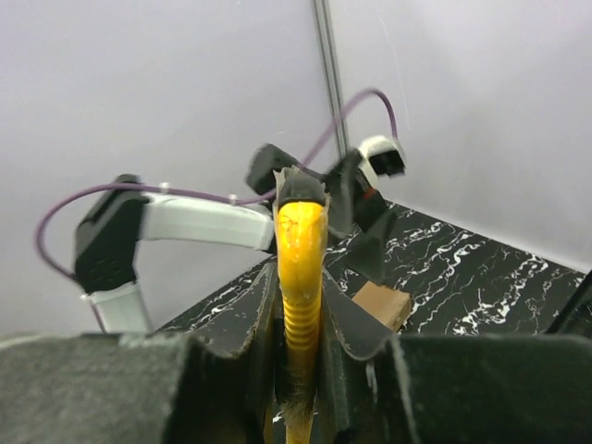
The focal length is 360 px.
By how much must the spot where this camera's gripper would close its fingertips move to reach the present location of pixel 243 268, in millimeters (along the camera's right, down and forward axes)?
(-148, 95, 821)

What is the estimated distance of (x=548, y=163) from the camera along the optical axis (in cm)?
67.4

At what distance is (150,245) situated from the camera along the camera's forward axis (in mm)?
834

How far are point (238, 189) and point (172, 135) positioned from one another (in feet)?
0.700

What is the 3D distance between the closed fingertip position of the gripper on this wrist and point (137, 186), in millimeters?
348

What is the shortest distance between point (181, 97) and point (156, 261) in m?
0.378

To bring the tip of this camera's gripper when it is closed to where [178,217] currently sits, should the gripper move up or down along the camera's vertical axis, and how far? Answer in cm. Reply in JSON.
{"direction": "up", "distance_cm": 2.9}

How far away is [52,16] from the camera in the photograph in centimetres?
60.0

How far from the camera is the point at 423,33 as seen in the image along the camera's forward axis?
2.402 ft

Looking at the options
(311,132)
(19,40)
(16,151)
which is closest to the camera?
(19,40)

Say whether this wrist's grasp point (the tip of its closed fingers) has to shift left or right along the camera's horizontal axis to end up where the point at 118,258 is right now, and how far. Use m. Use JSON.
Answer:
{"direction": "left", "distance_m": 0.205}

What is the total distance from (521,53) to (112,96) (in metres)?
0.747

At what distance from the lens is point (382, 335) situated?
0.077 metres

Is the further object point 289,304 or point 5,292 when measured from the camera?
point 5,292

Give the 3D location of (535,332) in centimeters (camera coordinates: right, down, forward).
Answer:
(41.7, 18.9, 63.4)

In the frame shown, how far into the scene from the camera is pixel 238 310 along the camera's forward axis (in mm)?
96

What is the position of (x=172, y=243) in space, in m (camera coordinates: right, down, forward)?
(-0.305, 0.042, 0.867)

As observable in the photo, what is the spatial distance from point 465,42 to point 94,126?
72.4cm

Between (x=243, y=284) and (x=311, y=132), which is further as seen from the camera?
(x=311, y=132)

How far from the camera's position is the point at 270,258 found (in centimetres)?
98.0

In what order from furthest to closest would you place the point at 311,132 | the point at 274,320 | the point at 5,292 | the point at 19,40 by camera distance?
1. the point at 311,132
2. the point at 5,292
3. the point at 19,40
4. the point at 274,320

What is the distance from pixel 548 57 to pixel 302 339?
713mm

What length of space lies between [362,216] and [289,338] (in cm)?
40.3

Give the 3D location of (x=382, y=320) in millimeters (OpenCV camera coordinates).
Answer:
(153, 174, 667)

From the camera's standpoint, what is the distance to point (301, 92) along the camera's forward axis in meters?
0.950

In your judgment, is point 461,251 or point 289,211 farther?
point 461,251

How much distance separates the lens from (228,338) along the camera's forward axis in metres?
0.076
